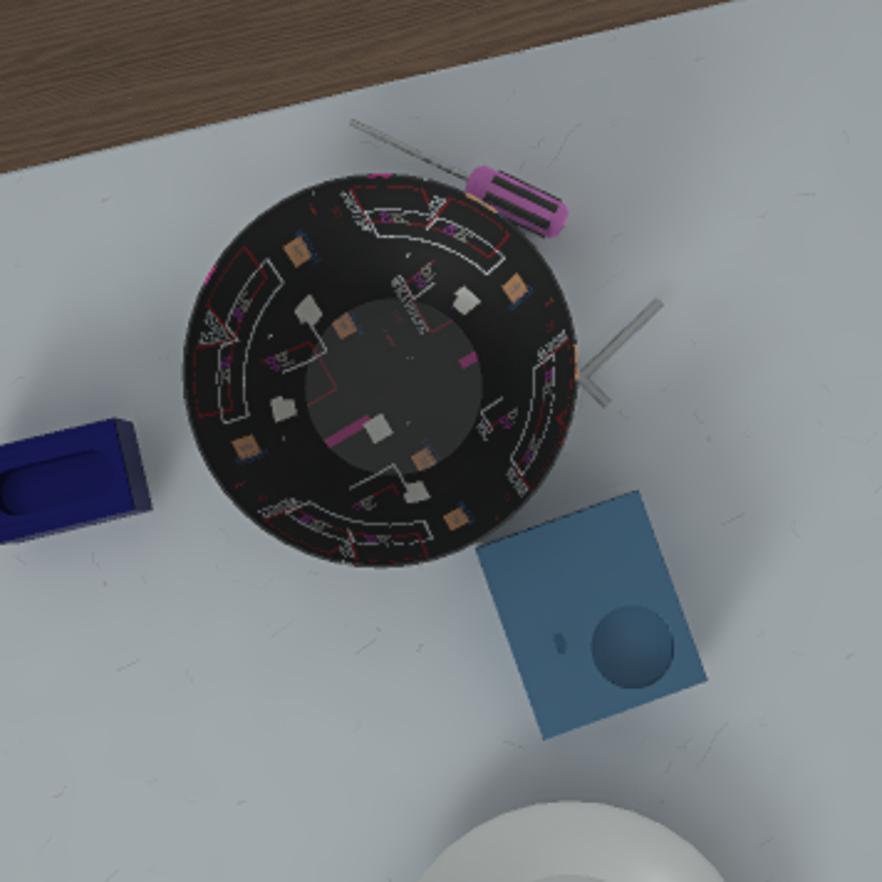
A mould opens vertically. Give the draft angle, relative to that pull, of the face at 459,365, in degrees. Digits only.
90
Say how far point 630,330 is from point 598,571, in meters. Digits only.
0.112
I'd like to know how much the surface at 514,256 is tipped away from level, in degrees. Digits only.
71
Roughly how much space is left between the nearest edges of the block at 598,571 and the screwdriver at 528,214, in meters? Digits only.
0.118
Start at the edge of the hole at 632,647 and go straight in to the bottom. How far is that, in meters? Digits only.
0.008
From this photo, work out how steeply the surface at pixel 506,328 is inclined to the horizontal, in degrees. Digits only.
53
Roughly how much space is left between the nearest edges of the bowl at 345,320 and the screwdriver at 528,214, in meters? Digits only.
0.031
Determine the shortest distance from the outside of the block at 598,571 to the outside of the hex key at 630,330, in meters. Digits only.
0.039
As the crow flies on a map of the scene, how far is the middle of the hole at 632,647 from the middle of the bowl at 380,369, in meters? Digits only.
0.152
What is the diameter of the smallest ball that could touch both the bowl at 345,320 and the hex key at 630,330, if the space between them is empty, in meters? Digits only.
0.030
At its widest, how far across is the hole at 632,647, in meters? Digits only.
0.035
